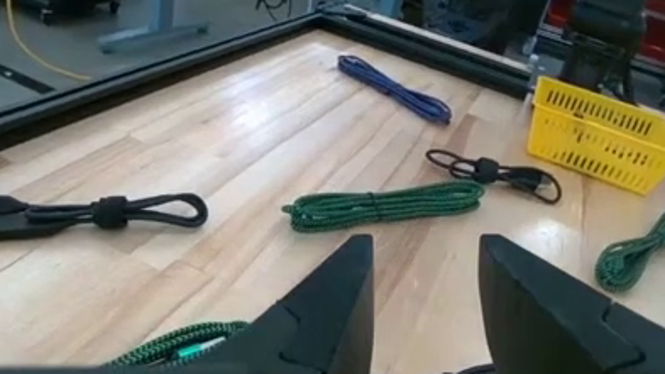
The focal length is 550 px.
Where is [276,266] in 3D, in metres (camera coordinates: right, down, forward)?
(-0.033, 0.048, 0.337)

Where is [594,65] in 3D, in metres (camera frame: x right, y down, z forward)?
(0.322, -0.150, 0.641)

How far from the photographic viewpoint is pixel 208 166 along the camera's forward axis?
0.416 meters

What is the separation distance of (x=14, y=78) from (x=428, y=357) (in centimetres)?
250.3

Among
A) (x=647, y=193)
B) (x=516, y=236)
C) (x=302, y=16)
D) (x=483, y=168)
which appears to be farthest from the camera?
(x=302, y=16)

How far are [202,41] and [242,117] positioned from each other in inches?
110.81

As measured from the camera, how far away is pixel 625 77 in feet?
2.091

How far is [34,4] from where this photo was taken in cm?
293.0

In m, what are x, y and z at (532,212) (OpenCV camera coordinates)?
(0.170, 0.022, 0.455)

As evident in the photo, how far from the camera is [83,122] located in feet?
1.420

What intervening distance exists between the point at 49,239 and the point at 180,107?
0.196m

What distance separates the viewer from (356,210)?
1.258 ft

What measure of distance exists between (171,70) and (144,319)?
0.990 ft

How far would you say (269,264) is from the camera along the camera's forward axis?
33.7cm

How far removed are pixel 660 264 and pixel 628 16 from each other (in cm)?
31.7

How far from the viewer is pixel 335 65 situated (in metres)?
0.661

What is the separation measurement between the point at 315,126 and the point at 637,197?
325mm

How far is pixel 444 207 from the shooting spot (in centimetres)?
42.0

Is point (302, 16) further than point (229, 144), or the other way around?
point (302, 16)

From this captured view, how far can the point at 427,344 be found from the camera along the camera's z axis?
0.304m

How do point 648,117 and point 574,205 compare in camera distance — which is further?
point 648,117

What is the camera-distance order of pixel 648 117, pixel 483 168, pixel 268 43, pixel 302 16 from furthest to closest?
pixel 302 16
pixel 268 43
pixel 648 117
pixel 483 168

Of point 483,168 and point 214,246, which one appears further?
point 483,168
